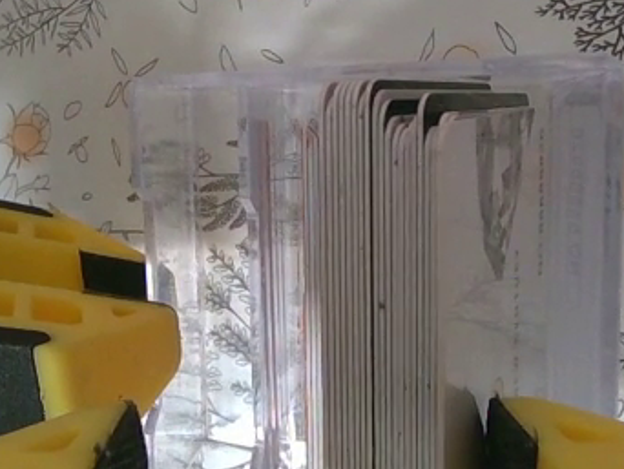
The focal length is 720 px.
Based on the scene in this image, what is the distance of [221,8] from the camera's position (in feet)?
0.62

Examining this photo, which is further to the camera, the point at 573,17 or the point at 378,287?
the point at 573,17

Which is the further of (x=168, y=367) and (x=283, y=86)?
(x=283, y=86)

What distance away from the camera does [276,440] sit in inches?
8.03

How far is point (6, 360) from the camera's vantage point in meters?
0.12

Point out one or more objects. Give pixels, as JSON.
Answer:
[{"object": "clear tray", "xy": [196, 236]}]

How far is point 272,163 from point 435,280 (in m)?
0.11

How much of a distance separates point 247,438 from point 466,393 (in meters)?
0.13

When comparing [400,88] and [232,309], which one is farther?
[232,309]

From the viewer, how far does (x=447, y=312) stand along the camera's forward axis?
87 millimetres

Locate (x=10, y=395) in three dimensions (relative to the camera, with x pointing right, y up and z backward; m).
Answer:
(-0.053, -0.028, -0.127)

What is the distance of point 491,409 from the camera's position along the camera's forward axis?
0.09 meters

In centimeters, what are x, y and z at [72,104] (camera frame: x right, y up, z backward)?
(-7.5, 4.1, -22.0)

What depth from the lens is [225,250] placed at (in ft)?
0.66

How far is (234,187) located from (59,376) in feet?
0.26

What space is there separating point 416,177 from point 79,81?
0.536ft

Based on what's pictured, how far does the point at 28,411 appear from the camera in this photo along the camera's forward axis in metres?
0.13

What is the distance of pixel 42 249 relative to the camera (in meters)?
0.17
